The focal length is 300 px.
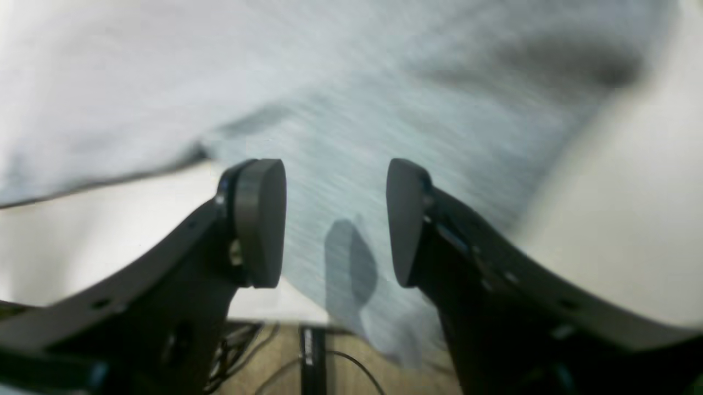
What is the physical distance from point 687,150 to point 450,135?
4.10 inches

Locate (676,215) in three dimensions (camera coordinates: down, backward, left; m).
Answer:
(0.008, -0.133, -0.146)

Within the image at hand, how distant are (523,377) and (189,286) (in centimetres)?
7.2

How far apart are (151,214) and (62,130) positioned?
0.485 ft

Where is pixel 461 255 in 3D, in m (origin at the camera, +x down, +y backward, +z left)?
(0.013, -0.070, -0.026)

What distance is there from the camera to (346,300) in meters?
0.175

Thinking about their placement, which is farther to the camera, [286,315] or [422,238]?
[286,315]

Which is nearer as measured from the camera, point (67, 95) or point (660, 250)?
point (660, 250)

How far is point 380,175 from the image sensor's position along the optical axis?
17.8 cm

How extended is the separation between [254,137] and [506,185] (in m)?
0.162

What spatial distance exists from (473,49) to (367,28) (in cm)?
6.8

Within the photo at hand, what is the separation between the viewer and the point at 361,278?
6.86 inches

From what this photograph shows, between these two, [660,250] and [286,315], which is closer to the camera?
[660,250]

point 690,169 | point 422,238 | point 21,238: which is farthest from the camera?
point 21,238

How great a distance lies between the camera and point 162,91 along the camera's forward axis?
9.66 inches

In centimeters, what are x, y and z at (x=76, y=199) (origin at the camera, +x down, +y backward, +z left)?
(0.1, -26.4, 24.3)

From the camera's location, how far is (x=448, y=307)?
0.079m

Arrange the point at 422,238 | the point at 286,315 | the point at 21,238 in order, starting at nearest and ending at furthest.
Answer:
1. the point at 422,238
2. the point at 286,315
3. the point at 21,238

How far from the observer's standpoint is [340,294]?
17.7 centimetres

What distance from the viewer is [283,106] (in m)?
0.206

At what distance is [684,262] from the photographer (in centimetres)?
13.1

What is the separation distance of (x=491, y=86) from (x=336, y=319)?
15.8cm

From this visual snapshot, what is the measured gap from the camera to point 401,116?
179mm
